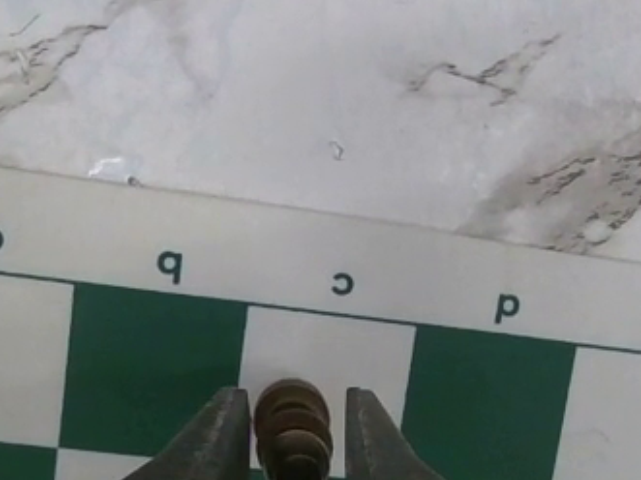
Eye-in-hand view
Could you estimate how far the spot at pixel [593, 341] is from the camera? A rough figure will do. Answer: about 19 centimetres
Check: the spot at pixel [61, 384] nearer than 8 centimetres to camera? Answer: no
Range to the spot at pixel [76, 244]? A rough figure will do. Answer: about 18 centimetres
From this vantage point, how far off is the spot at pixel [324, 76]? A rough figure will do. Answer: about 18 centimetres
